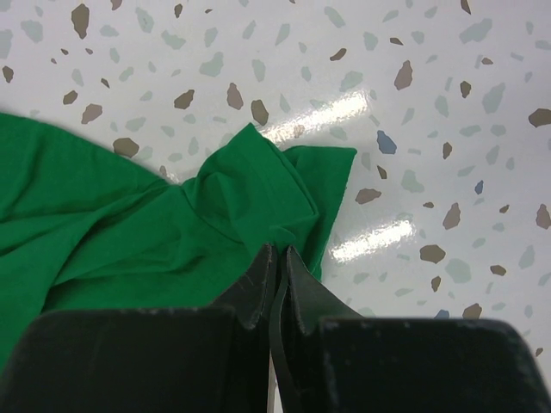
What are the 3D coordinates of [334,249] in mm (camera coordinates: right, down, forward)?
(43, 31, 283)

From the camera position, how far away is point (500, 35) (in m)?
0.257

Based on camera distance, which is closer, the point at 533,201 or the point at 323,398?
the point at 323,398

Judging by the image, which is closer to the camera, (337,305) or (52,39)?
(337,305)

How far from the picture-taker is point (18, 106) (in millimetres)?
272

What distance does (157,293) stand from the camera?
277 millimetres

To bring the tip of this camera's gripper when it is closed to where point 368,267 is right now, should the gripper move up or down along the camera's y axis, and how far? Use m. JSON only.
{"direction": "down", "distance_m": 0.029}

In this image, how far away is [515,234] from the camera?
0.278m

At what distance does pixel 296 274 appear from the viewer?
105 mm

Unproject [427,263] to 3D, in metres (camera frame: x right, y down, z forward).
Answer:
(0.121, 0.044, 0.282)

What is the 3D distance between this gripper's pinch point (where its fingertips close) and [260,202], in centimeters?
10.6

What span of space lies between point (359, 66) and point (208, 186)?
14.9 centimetres

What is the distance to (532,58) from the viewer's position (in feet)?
0.851

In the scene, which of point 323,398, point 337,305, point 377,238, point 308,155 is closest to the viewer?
point 323,398

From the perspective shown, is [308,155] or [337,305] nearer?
[337,305]

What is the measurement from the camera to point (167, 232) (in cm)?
26.3

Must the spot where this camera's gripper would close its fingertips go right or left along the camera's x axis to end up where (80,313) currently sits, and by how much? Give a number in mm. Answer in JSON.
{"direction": "left", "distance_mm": 19}

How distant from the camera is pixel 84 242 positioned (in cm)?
26.0

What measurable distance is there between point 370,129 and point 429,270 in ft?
0.418

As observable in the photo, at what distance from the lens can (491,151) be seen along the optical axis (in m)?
0.269

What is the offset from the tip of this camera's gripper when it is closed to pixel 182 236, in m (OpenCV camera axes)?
(-0.077, 0.001, 0.114)

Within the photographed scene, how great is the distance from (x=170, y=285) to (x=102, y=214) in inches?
3.01

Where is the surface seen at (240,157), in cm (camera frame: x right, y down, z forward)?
(-3.2, -4.1, 25.7)

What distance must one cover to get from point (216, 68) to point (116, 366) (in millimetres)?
269

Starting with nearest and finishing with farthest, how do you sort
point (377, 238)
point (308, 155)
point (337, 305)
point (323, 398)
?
point (323, 398), point (337, 305), point (308, 155), point (377, 238)

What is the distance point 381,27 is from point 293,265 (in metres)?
0.228

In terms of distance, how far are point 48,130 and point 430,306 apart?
347mm
